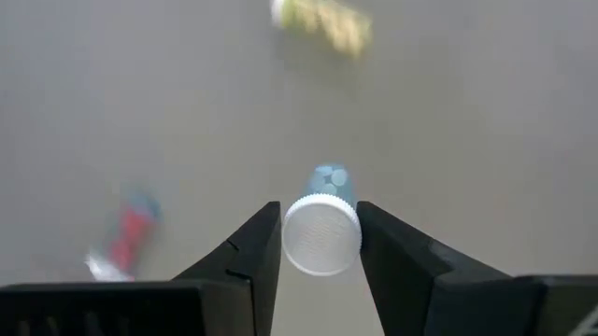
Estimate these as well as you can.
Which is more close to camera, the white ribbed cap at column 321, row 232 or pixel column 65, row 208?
white ribbed cap at column 321, row 232
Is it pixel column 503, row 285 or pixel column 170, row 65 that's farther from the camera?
pixel column 170, row 65
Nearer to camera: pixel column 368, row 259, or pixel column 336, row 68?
pixel column 368, row 259
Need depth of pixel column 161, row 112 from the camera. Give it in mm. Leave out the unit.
231
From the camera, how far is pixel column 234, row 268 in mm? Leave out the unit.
63
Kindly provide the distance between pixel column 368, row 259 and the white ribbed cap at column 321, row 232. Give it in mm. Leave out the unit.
17
